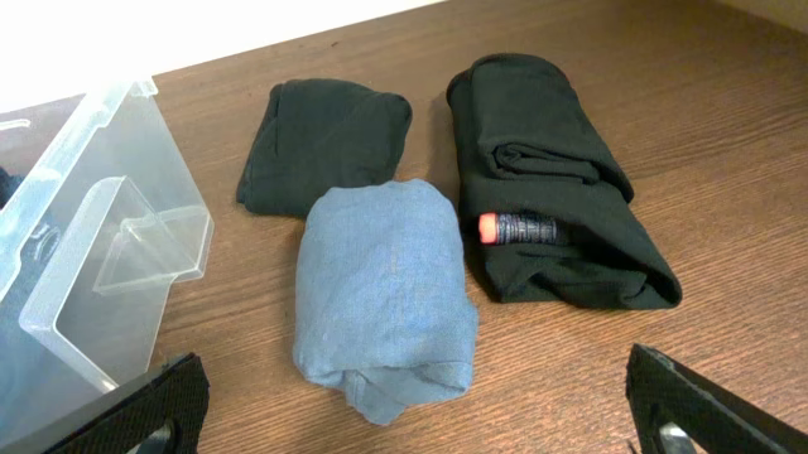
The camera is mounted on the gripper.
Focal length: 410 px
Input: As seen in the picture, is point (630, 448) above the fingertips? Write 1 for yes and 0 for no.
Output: 0.
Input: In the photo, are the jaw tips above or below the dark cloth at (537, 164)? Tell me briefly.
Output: In the photo, the jaw tips are below the dark cloth at (537, 164).
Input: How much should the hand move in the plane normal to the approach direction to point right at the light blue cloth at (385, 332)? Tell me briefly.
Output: It's 0.3 inches left and 1.9 inches down.
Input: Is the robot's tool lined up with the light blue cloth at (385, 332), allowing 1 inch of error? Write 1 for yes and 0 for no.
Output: 0
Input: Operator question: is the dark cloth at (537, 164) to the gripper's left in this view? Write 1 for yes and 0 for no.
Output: 0
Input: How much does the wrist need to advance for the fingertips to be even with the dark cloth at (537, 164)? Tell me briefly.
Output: 7.1 inches or so.
